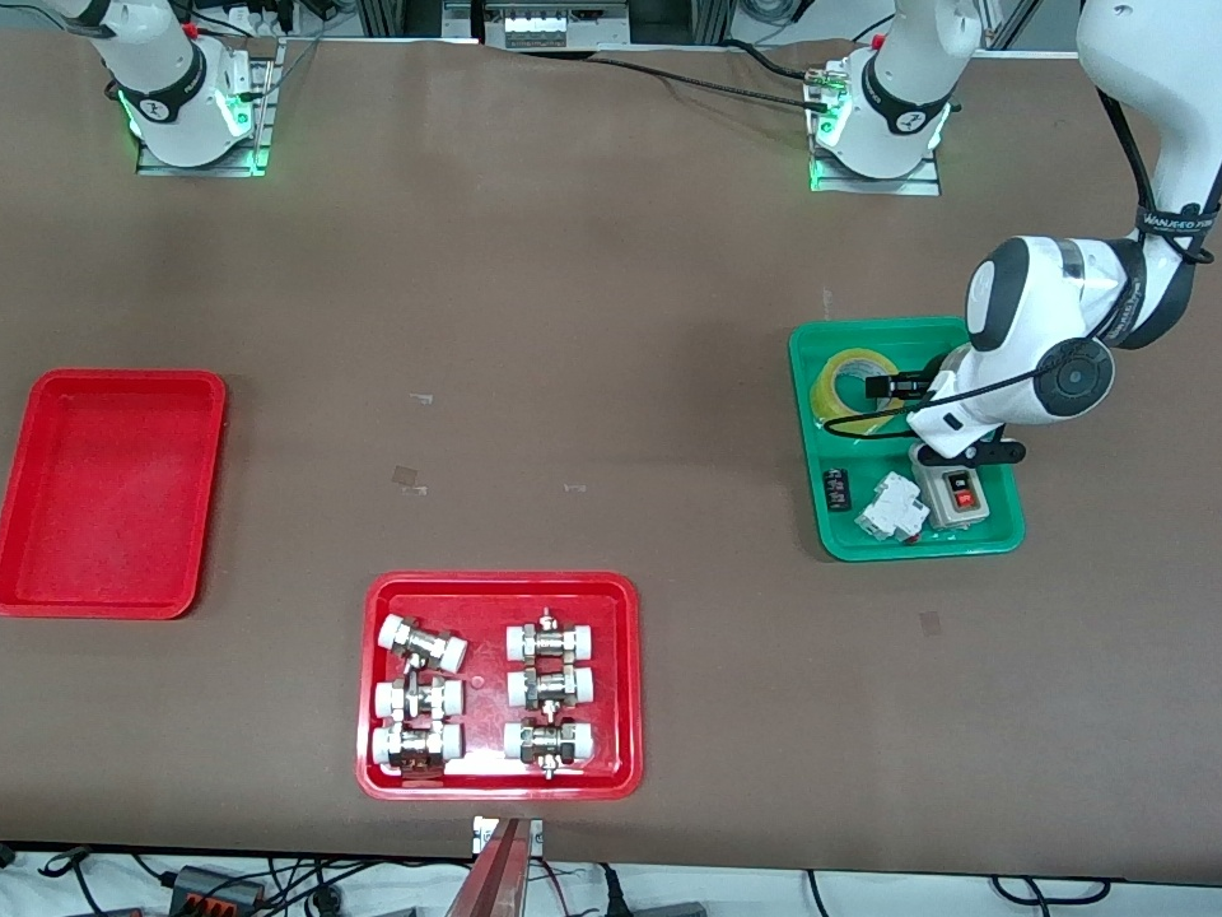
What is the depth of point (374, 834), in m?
0.967
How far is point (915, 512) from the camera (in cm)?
105.4
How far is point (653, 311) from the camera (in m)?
1.188
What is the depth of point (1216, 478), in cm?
110.8
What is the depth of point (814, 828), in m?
0.969
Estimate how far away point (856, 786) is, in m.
0.983
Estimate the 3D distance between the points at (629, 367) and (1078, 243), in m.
0.546
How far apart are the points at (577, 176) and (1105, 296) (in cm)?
73.2
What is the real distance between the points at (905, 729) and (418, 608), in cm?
61.3
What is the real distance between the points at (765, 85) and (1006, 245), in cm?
66.8
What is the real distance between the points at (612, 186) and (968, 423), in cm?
62.9
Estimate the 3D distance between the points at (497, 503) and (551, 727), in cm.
29.4
